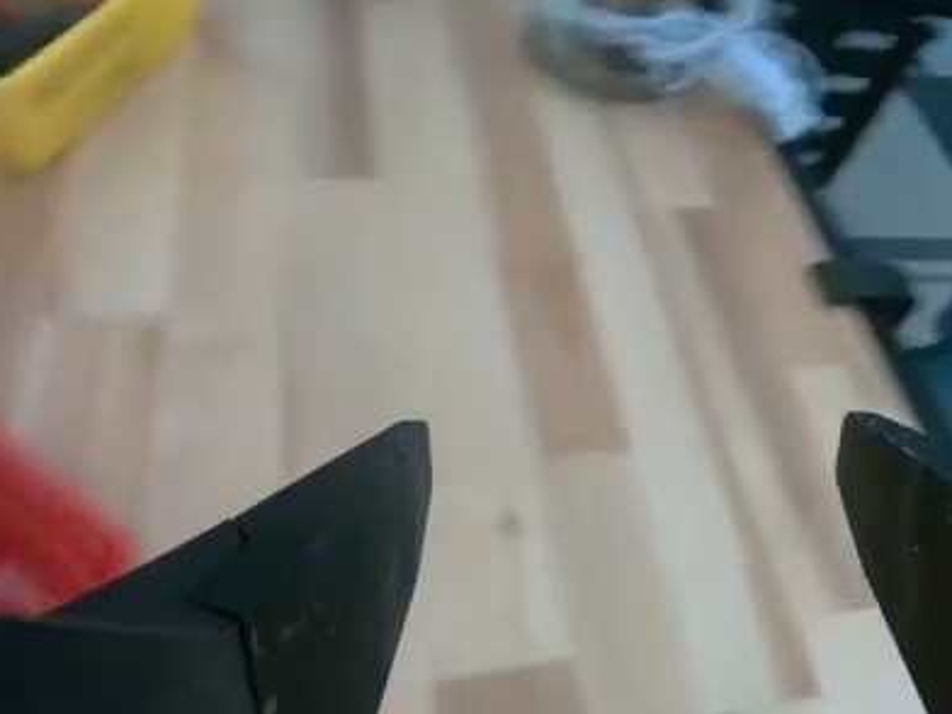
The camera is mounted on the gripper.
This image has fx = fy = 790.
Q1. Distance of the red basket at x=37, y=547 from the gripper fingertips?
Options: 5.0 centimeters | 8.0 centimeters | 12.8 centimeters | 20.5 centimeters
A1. 20.5 centimeters

